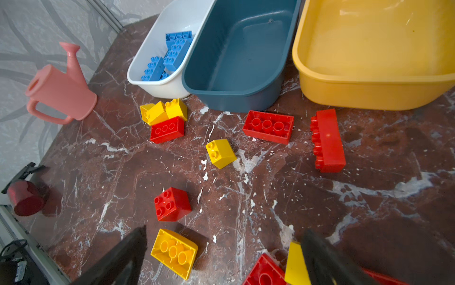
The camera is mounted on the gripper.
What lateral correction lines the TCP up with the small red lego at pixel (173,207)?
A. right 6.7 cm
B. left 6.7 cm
B.

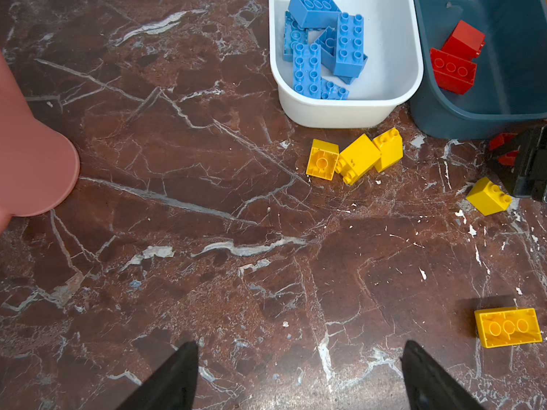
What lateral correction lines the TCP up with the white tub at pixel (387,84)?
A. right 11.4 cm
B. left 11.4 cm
A.

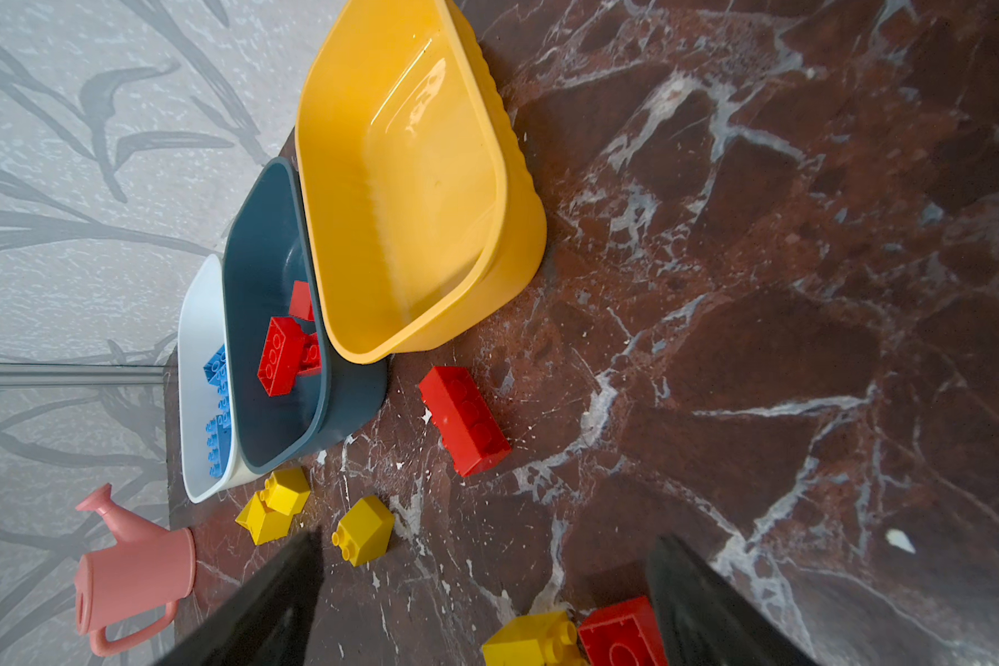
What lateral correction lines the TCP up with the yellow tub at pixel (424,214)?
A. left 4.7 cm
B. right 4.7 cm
A.

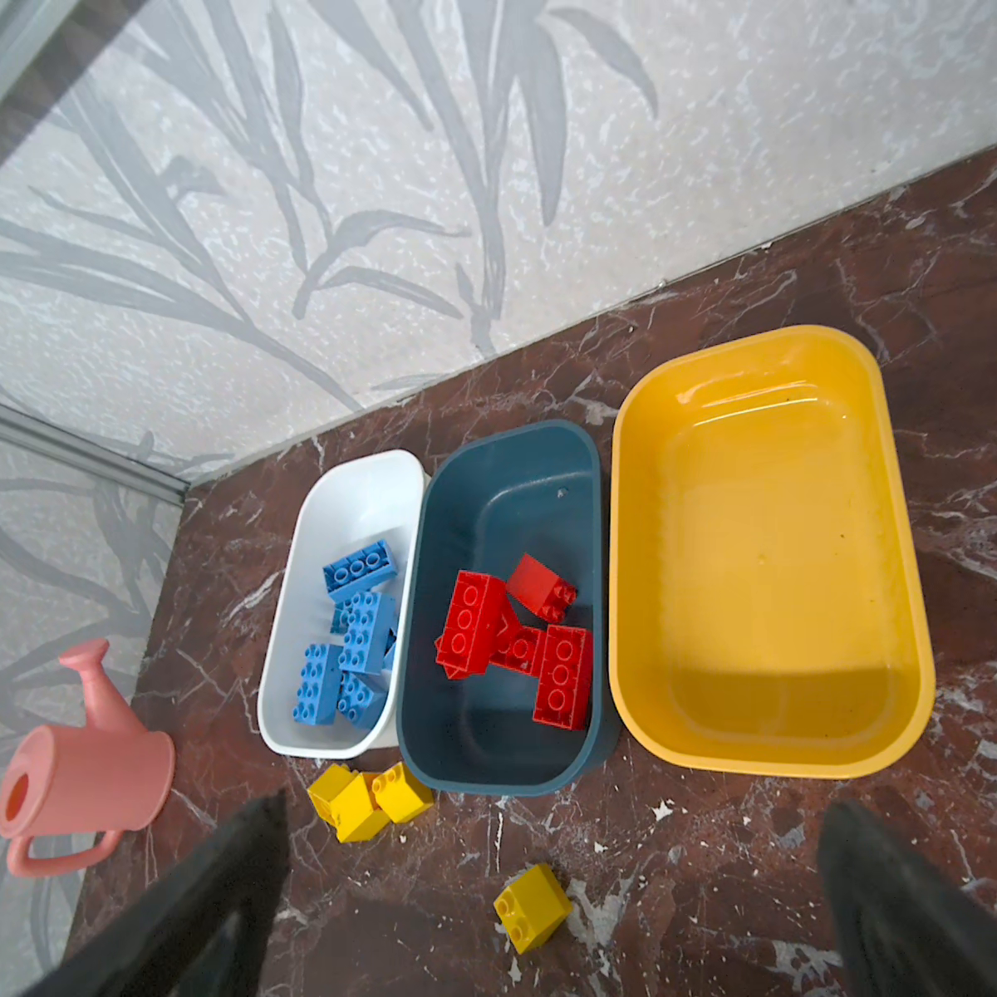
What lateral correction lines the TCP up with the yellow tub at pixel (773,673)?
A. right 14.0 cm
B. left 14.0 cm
A.

